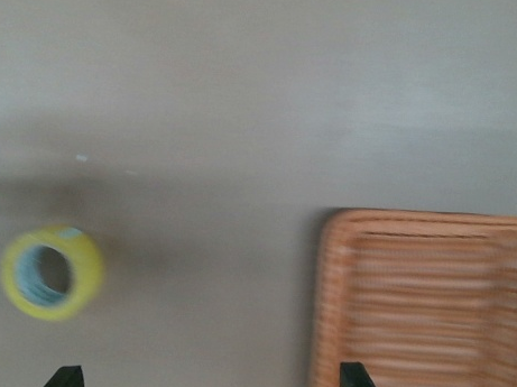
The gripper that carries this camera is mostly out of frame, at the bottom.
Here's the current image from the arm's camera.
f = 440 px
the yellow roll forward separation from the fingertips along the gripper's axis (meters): 0.334
